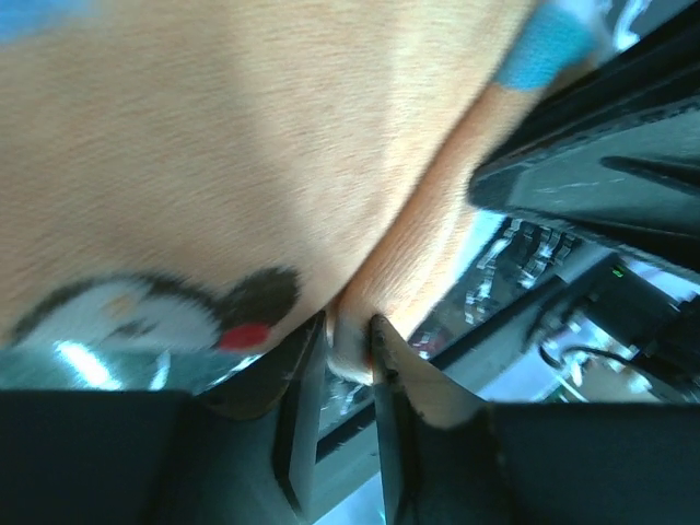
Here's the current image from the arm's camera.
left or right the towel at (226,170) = left
